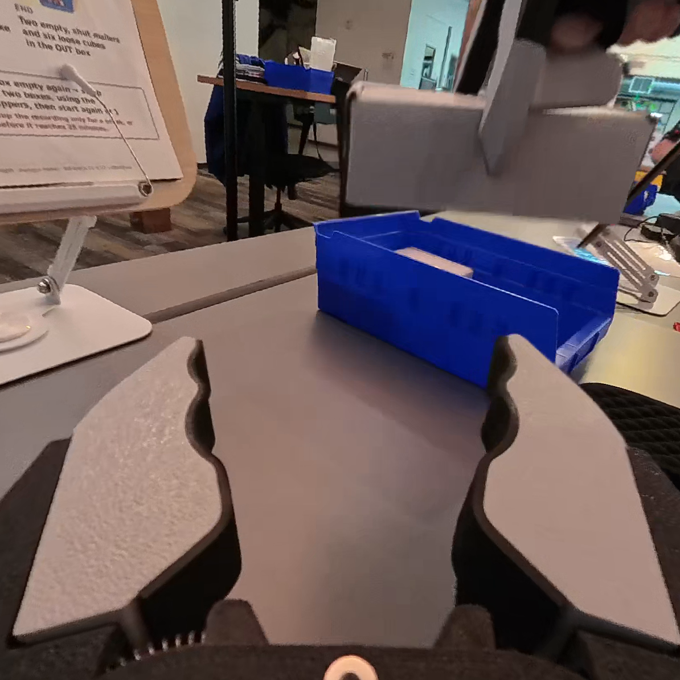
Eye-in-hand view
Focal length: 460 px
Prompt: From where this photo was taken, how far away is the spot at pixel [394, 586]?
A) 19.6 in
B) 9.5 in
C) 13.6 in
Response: B

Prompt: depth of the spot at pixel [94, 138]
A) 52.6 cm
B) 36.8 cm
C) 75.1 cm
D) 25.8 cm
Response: B

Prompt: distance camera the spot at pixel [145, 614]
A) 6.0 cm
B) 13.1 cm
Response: A

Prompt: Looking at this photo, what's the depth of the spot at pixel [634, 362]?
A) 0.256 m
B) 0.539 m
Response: B

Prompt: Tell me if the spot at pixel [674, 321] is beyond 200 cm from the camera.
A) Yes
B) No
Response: B

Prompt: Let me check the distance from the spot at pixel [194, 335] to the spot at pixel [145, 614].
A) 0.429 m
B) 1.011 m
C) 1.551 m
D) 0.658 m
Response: A

